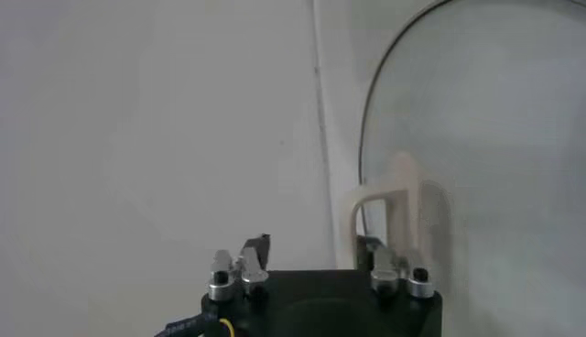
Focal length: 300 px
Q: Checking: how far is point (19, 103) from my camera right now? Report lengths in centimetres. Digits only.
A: 40.9
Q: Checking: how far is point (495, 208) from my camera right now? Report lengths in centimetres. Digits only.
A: 16.1
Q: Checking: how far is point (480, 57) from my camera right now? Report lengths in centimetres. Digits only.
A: 15.6
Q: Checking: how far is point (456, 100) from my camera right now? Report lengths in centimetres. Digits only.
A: 17.8
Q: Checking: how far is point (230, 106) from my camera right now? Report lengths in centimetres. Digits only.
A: 45.3
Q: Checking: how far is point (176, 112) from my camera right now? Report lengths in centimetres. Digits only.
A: 44.2
